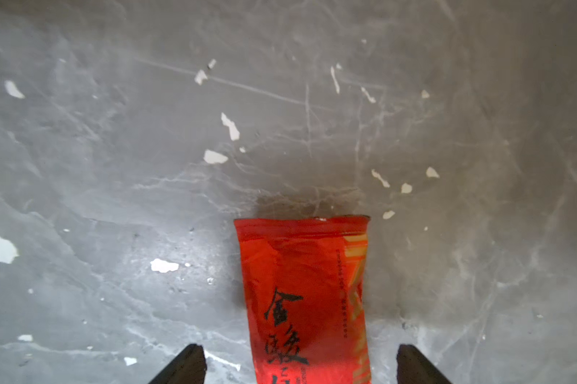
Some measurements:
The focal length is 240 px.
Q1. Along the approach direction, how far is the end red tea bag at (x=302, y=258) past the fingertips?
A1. 2.1 cm

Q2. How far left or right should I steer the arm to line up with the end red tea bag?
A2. right by 0.2 cm

